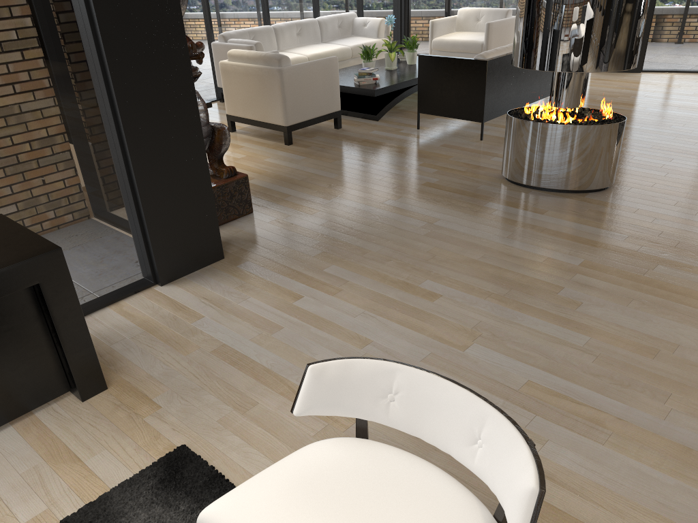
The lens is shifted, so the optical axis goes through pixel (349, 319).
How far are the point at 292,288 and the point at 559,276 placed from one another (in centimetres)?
160

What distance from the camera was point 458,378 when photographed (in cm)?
280

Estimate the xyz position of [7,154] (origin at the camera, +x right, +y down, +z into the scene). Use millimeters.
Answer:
(-1658, -800, 2919)

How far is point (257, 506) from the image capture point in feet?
5.39

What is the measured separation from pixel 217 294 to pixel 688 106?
605 cm

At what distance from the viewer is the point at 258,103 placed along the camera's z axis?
6236mm

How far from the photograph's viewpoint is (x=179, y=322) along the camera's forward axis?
3.34m

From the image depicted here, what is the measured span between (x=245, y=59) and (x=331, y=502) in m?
5.63

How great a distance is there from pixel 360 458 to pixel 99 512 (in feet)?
3.54

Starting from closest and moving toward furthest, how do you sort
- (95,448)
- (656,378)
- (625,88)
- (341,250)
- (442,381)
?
(442,381)
(95,448)
(656,378)
(341,250)
(625,88)

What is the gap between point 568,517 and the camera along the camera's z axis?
211 cm

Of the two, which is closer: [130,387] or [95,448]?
[95,448]

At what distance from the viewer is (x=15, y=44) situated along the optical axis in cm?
279

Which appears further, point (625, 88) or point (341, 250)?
point (625, 88)

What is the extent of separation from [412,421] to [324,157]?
4.45 m

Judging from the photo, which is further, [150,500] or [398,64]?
[398,64]

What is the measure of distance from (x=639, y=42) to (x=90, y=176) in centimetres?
372

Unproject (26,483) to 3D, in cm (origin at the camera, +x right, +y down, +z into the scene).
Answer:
(-127, 65, 237)

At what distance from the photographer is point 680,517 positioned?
209 cm

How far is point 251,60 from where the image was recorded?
613 centimetres

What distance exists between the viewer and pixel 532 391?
2699 millimetres

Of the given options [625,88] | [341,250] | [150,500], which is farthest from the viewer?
[625,88]

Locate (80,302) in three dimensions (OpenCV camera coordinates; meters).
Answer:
(-1.54, -0.09, 3.46)
